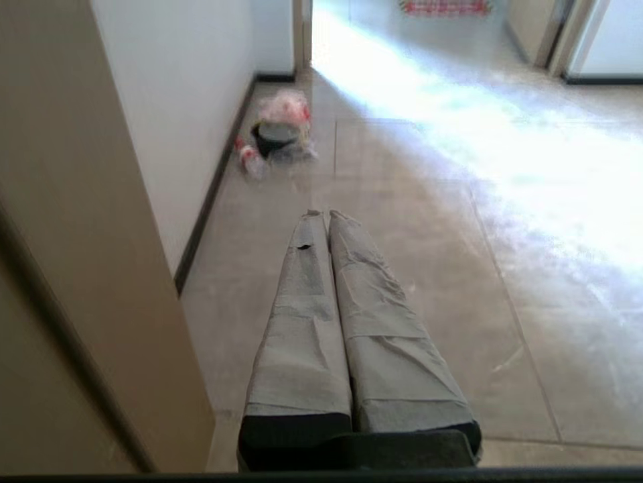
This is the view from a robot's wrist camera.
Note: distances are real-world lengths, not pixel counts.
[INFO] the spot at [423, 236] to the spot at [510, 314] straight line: 0.296 meters
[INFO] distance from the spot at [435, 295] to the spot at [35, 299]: 0.875 meters
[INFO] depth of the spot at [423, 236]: 1.177 meters
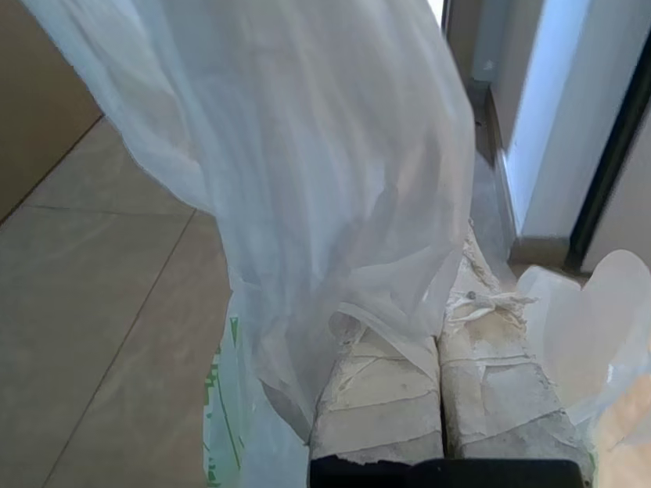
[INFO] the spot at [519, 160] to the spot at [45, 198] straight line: 1.056 meters
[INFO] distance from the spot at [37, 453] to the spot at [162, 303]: 0.301 meters
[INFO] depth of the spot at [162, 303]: 0.971 meters
